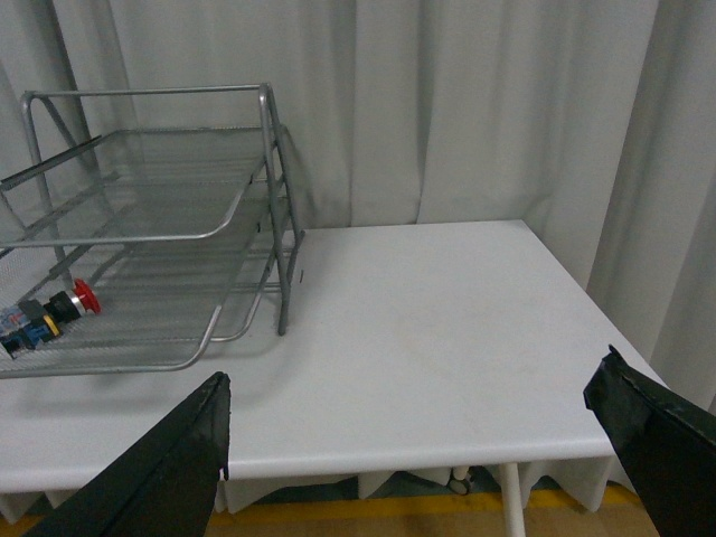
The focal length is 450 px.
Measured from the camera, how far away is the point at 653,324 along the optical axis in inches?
31.84

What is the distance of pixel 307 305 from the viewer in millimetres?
598

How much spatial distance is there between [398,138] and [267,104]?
0.260m

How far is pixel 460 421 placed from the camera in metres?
0.422

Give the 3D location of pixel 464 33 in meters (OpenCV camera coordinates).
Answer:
(0.148, -0.335, 0.615)

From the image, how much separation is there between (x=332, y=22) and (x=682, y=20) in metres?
0.487

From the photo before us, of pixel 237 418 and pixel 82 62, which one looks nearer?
pixel 237 418

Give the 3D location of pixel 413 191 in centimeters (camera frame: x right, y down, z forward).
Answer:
(9.5, -14.2, 77.1)

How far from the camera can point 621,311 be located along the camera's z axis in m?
0.849

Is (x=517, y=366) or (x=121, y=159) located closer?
(x=517, y=366)

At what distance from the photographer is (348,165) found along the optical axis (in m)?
0.738

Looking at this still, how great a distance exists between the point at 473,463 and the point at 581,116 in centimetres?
54.4

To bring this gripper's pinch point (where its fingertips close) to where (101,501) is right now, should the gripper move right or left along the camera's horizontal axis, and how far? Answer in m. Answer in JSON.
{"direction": "left", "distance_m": 0.045}

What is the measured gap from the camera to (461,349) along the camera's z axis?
0.514 m

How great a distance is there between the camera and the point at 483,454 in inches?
15.32

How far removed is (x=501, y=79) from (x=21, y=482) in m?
0.748

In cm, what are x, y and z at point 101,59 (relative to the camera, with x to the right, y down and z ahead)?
(-35.6, -29.6, 61.0)

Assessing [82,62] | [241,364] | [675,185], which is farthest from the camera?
[675,185]

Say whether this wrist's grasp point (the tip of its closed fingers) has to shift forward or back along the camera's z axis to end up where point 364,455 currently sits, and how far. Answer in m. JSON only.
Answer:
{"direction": "forward", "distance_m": 0.291}

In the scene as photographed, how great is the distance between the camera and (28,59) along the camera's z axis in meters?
0.603

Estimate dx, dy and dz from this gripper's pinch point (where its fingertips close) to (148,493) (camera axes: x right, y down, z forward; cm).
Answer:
(-4.0, 1.1, -3.3)

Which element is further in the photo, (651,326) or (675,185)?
(651,326)

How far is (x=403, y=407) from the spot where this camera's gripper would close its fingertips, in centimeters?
35.8

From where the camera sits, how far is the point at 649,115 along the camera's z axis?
0.685 m

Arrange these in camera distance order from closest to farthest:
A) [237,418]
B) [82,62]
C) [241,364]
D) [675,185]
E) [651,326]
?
[237,418] < [241,364] < [82,62] < [675,185] < [651,326]

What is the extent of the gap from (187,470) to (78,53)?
0.711m

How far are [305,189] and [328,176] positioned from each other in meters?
0.044
